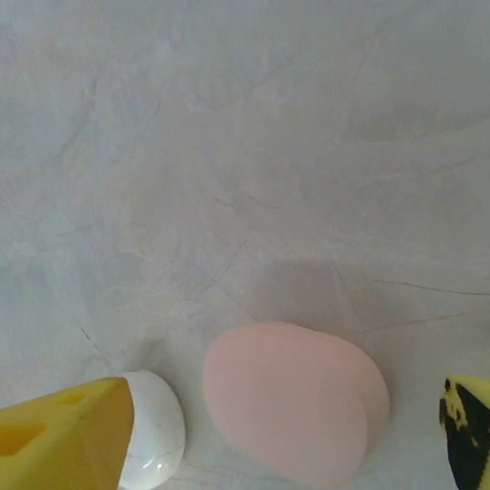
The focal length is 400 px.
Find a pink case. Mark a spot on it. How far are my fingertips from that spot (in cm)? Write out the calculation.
Where the fingertips would meet: pixel (285, 397), depth ~ 9.3 cm
Pink case: pixel (294, 409), depth ~ 11.4 cm
Forward = object depth - fingertip depth = 11.4 - 9.3 = 2.1 cm
Right of the fingertips ~ 0.3 cm
Down from the fingertips ~ 1.1 cm
Distance = sqrt(forward**2 + right**2 + down**2) = sqrt(2.1**2 + 0.3**2 + 1.1**2) = 2.4 cm
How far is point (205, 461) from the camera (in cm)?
16.7
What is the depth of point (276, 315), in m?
0.147
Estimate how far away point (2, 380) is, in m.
0.281
